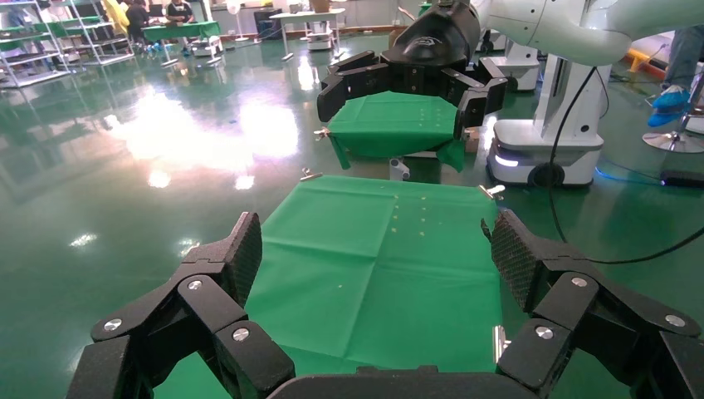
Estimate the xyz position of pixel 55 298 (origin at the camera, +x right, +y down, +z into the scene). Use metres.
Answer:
(-1.265, 0.400, 1.521)

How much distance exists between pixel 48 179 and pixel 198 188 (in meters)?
1.064

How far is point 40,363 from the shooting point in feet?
4.152

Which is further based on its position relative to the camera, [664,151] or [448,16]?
[664,151]

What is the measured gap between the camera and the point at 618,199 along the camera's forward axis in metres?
1.973

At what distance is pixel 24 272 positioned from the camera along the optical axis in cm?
165.0

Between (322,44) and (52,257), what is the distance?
16.510 ft

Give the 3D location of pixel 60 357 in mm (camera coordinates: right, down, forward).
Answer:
(-1048, 551, 1282)

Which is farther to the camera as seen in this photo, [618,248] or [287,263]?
[618,248]

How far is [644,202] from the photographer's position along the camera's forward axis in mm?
1950

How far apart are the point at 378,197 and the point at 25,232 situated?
201.7cm

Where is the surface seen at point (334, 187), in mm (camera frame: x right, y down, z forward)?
(-53, -49, 1072)

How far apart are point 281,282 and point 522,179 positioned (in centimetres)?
186.2

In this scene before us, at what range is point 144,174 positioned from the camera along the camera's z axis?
2.401 metres

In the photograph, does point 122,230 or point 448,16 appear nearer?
point 448,16

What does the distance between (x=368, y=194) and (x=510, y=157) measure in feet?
4.602

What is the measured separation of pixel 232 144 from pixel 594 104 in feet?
7.804

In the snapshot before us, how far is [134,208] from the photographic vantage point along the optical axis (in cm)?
208.0

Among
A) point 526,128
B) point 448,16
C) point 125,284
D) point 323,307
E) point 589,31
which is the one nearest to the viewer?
point 448,16

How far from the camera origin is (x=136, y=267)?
5.478ft

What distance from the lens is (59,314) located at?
1442 mm

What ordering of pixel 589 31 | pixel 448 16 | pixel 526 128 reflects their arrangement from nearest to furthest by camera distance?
1. pixel 448 16
2. pixel 589 31
3. pixel 526 128

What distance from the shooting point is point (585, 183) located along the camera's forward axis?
83.20 inches
